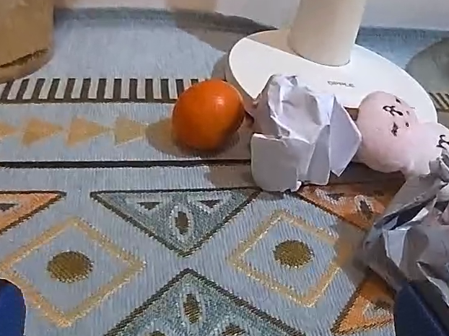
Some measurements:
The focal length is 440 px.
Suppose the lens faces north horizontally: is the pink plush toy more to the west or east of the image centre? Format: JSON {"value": "east"}
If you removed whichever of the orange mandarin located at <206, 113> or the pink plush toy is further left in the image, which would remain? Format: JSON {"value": "the pink plush toy"}
